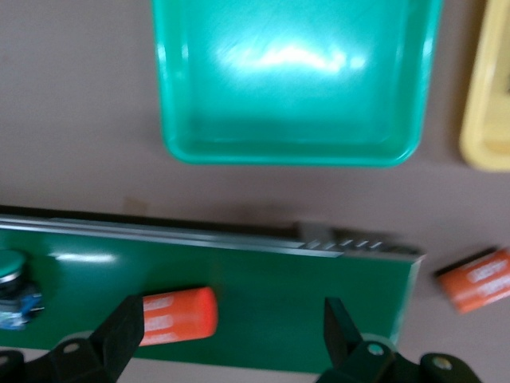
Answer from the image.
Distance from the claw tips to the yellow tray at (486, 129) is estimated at 31.3 centimetres.
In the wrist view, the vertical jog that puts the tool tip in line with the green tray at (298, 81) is 15.3 centimetres up.
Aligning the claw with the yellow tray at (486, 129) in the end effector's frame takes 24.7 centimetres right and 10.6 centimetres up.
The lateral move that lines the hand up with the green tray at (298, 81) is 5.4 centimetres right.
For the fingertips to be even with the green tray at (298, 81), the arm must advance 16.2 centimetres.
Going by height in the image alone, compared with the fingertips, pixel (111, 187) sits higher.
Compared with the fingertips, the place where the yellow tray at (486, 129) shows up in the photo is higher.
